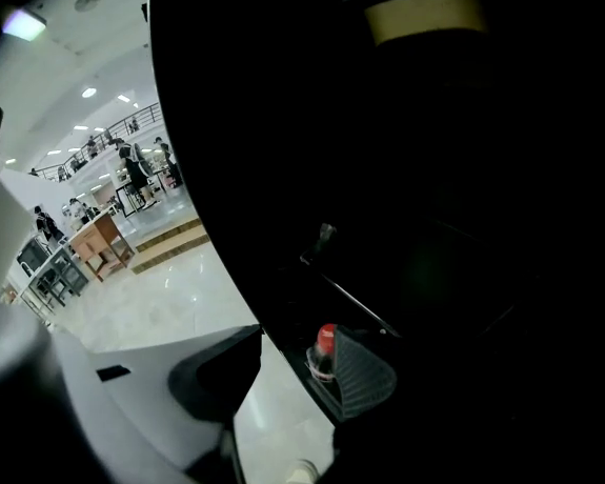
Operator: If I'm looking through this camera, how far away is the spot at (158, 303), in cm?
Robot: That's 97 cm.
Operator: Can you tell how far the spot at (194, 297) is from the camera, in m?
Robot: It's 1.01 m away.
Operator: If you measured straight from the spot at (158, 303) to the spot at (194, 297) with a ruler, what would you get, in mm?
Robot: approx 378 mm
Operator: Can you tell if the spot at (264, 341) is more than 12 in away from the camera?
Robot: Yes.
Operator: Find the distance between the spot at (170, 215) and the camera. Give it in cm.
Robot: The camera is 192 cm from the spot at (170, 215).
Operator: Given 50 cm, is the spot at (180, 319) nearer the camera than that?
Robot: No.
